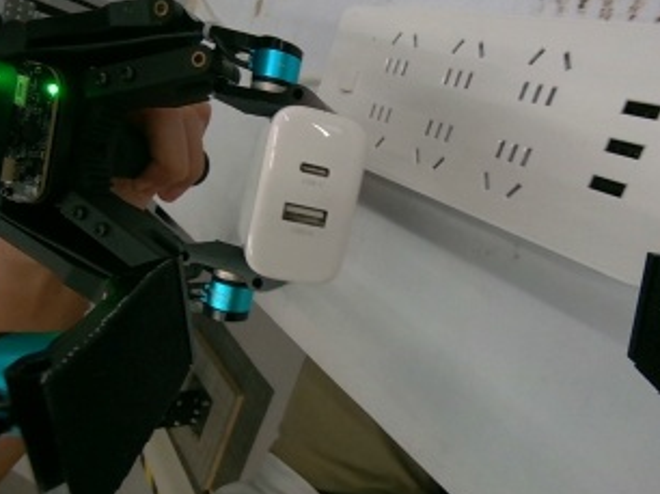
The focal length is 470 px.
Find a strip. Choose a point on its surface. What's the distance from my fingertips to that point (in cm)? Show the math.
Where the fingertips would meet: at (396, 270), depth ≈ 11.2 cm
Strip: at (551, 124), depth ≈ 18.3 cm
Ahead = object depth − fingertip depth = 18.3 − 11.2 = 7.1 cm
Right of the fingertips ≈ 6.6 cm
Down from the fingertips ≈ -5.3 cm
Straight-line distance = √(ahead² + right² + down²) = √(7.1² + 6.6² + (-5.3)²) = 11.0 cm
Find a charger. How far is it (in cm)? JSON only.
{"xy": [303, 197], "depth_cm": 12.6}
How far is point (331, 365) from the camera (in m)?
0.300
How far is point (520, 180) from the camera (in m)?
0.190
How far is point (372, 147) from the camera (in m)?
0.253
